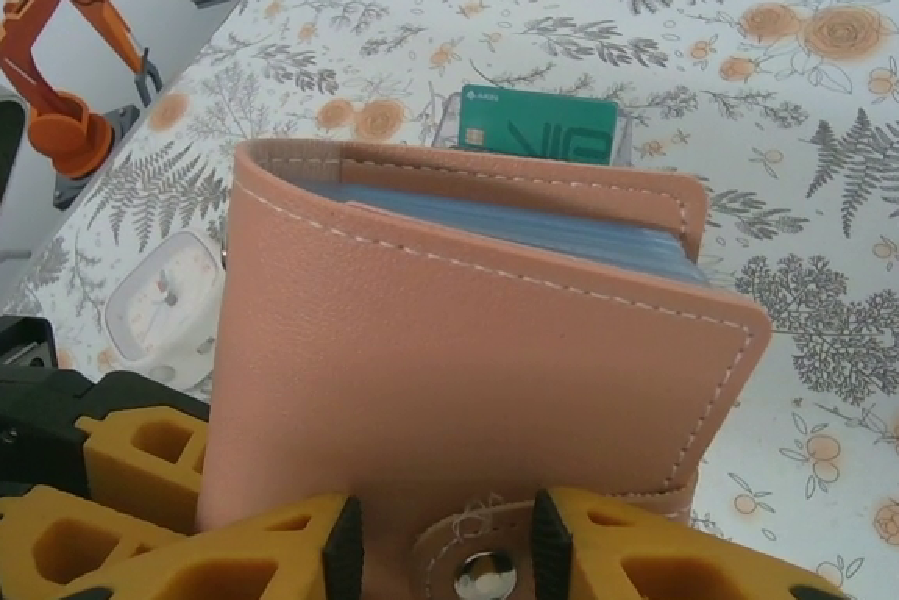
Direction in the image for moving the teal credit card to the tan-brown card holder near (459, 344)? Answer up or down. Return JSON.
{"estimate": "down"}

With the camera as the reference point, is the teal credit card farther or closer than the tan-brown card holder near (459, 344)? Return JSON.
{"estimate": "farther"}

Tell me: which way should the gripper move sideways to avoid the teal credit card, left or right? Return JSON.
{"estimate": "left"}

